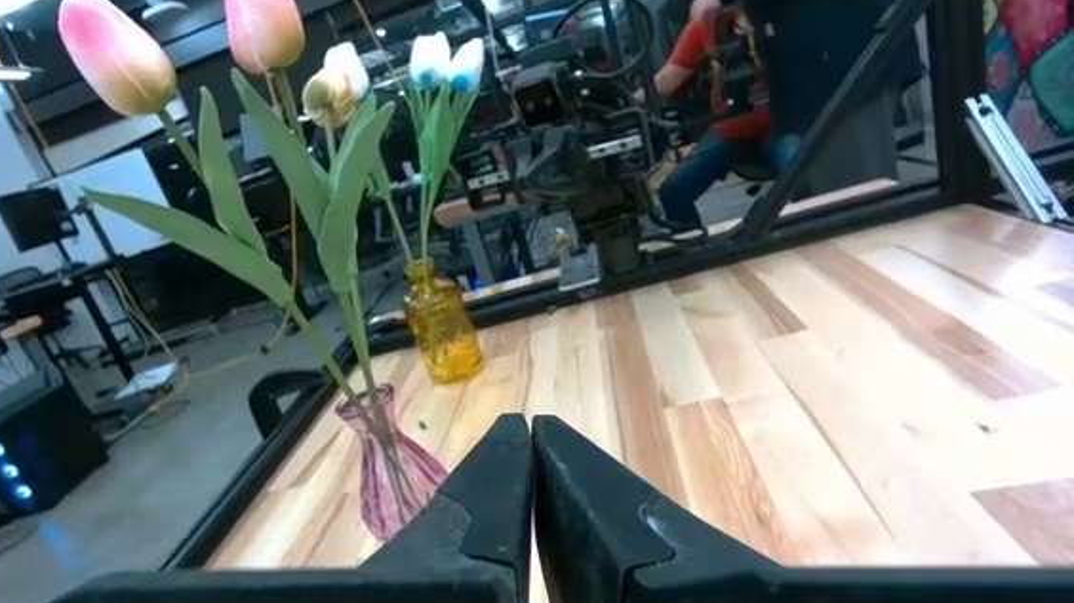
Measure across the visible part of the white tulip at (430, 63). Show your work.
True span ≈ 4.6 cm
Edge pixels: (430, 37), (430, 88)
Span in pixels = 88 − 37 = 51 px
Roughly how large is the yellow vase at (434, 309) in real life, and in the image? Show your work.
True span ≈ 13.0 cm
Edge pixels: (416, 261), (461, 378)
Span in pixels = √((461 − 416)² + (378 − 261)²) = 125 px
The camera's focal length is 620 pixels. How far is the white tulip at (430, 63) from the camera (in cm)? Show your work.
Distance from the camera = focal length × true span ÷ span in pixels = 620 × 4.6 ÷ 51 = 55.9 cm
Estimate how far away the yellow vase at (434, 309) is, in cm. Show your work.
Distance from the camera = focal length × true span ÷ span in pixels = 620 × 13.0 ÷ 125 = 64.5 cm
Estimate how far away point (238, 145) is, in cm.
491.9
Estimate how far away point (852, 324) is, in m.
0.494
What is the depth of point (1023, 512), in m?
0.284
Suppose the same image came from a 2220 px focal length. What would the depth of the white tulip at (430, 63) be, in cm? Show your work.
Distance from the camera = focal length × true span ÷ span in pixels = 2220 × 4.6 ÷ 51 = 200.2 cm
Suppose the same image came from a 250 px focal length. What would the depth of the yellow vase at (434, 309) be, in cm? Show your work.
Distance from the camera = focal length × true span ÷ span in pixels = 250 × 13.0 ÷ 125 = 26.0 cm
